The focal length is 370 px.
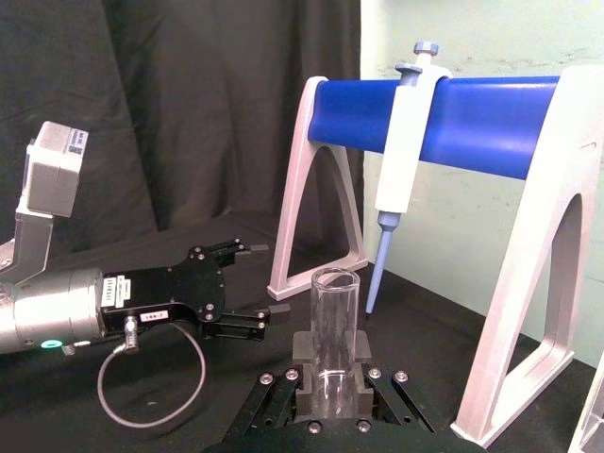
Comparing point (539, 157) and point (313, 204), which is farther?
point (313, 204)

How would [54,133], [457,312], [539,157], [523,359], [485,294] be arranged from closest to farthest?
[54,133] < [539,157] < [523,359] < [457,312] < [485,294]

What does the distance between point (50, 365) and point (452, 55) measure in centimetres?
78.4

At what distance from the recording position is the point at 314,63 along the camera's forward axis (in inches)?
30.92

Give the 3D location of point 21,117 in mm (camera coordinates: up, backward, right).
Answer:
(168, -563, -429)

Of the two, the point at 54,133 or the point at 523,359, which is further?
the point at 523,359

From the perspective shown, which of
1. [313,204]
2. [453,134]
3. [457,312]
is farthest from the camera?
[313,204]

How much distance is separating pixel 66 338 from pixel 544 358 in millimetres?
431

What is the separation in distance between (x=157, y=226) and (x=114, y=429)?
1.535 feet

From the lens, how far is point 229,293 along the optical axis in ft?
1.707

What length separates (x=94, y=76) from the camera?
1.950 ft

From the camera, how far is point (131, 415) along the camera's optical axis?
333mm

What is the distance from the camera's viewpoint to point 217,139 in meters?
0.750

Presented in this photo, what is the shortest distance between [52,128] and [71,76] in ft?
1.511

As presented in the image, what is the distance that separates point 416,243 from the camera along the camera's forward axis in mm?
899

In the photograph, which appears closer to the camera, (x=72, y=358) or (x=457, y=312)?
(x=72, y=358)

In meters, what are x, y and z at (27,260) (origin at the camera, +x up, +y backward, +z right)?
(-0.022, -0.240, -0.178)

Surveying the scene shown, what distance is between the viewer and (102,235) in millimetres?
684

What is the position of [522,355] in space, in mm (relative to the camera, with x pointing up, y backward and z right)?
(-137, -392, 235)

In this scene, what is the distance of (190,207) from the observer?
0.771 m

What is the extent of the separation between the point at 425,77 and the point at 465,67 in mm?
472

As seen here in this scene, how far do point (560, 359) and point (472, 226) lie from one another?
1.450 feet

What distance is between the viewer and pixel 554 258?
309 mm
